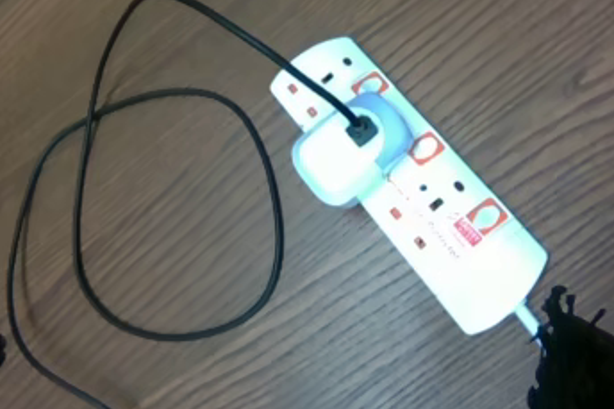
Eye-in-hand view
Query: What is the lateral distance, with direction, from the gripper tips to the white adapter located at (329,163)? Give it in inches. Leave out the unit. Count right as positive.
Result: 1.4
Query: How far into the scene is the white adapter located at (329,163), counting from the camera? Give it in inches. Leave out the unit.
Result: 13.6
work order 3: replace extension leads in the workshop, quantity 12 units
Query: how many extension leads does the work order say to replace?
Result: 12 units
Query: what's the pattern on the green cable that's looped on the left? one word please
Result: it's black
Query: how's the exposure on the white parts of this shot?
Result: they're quite bright and look a bit washed out.
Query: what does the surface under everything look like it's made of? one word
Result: wood
